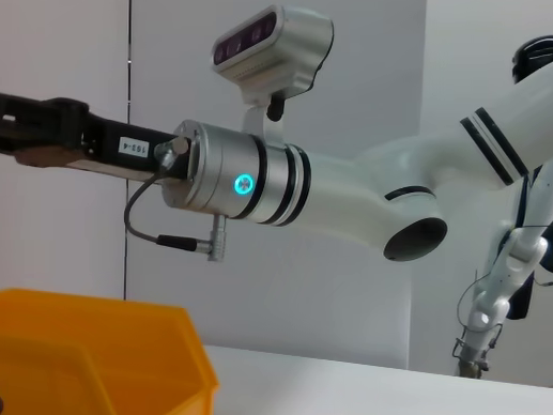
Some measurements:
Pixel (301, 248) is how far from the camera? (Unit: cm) Approximately 88 cm.
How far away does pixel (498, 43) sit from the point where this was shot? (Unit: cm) Approximately 239 cm.
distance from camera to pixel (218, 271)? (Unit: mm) Approximately 904 mm.
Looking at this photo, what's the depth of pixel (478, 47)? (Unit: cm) Approximately 241 cm.
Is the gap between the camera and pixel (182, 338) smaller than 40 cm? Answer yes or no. No.
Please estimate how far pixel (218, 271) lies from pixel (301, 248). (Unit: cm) Approximately 12 cm.
